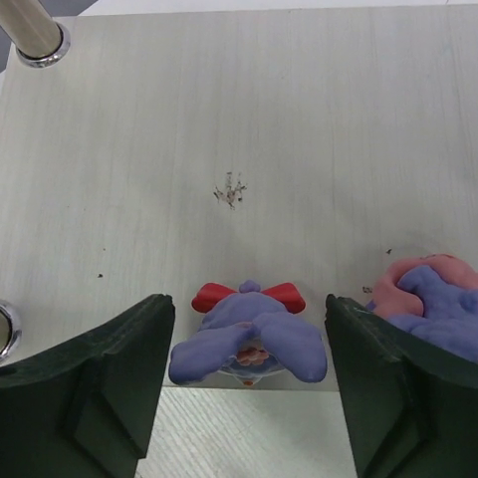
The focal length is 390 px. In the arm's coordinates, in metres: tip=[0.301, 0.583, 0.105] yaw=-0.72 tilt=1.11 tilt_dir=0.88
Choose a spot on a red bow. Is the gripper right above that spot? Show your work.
Red bow: pixel (211, 293)
Going straight down, the gripper lands at: (246, 293)
Error right in the picture ≈ -0.013 m
Error up in the picture ≈ -0.002 m
Picture right, in the arm's axes = (cos(yaw), sin(yaw)) = (cos(-0.72), sin(-0.72)) = (0.752, -0.659)
Picture up, in the arm's axes = (-sin(yaw), cos(yaw)) = (0.659, 0.752)
Move = error right × picture right + error up × picture up = -0.013 × (0.752, -0.659) + (-0.002) × (0.659, 0.752) = (-0.011, 0.007) m
Goal = tip + move = (0.301, 0.583) + (-0.011, 0.007) = (0.290, 0.590) m
Distance to move = √((-0.011)² + 0.007²) = 0.013 m
Lined up (within 0.02 m)? 0.013 < 0.02, so yes
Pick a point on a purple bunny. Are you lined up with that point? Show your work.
Purple bunny: pixel (251, 338)
Going straight down, the gripper lands at: (246, 293)
Error right in the picture ≈ 0.005 m
Error up in the picture ≈ -0.018 m
Picture right, in the arm's axes = (cos(yaw), sin(yaw)) = (cos(-0.72), sin(-0.72)) = (0.752, -0.659)
Picture up, in the arm's axes = (-sin(yaw), cos(yaw)) = (0.659, 0.752)
Move = error right × picture right + error up × picture up = 0.005 × (0.752, -0.659) + (-0.018) × (0.659, 0.752) = (-0.008, -0.017) m
Goal = tip + move = (0.301, 0.583) + (-0.008, -0.017) = (0.293, 0.566) m
Distance to move = √((-0.008)² + (-0.017)²) = 0.019 m
Lined up (within 0.02 m)? 0.019 < 0.02, so yes
